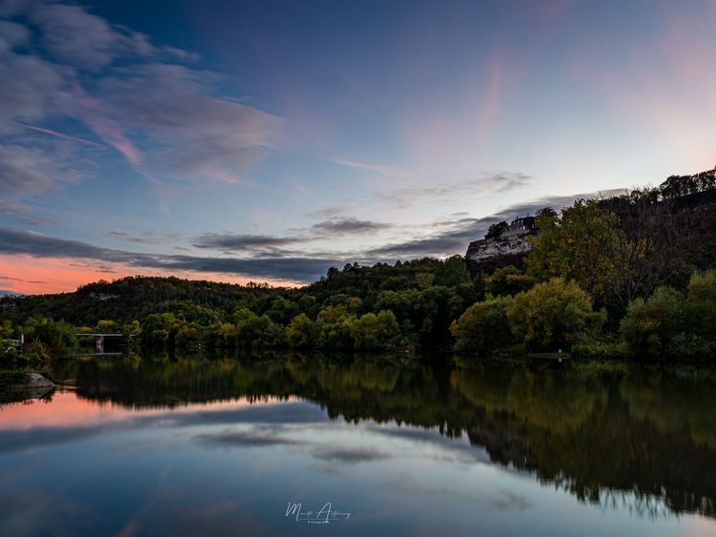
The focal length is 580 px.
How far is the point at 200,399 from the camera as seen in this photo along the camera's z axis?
2632 cm

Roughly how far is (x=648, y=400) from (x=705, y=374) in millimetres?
13048

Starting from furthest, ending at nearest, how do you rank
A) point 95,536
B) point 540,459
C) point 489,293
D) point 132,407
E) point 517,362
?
1. point 489,293
2. point 517,362
3. point 132,407
4. point 540,459
5. point 95,536

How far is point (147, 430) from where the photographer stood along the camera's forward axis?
709 inches

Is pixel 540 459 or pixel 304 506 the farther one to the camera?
pixel 540 459

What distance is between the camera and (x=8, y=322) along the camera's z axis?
49463mm

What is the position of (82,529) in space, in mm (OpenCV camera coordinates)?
(-4440, 4213, 9041)

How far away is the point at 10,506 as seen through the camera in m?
10.2

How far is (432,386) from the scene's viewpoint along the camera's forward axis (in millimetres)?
30209

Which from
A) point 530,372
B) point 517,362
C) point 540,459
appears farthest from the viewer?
point 517,362

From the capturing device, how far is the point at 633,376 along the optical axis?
1320 inches

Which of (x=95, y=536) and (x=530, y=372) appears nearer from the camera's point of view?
(x=95, y=536)

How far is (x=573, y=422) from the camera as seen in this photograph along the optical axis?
62.8 ft

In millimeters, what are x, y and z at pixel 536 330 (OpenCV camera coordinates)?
(15676, 5494, 52397)

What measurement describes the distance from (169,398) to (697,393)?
23.2 m

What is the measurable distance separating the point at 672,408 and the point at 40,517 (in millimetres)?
20287

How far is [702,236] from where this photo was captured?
248 ft

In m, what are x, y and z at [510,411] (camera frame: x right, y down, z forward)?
(5.51, 5.21, 21.48)

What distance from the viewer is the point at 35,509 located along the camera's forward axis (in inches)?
396

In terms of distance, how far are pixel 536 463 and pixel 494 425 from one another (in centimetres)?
475

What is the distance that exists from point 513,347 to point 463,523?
152ft

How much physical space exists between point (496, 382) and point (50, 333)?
143ft

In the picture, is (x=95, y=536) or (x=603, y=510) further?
(x=603, y=510)
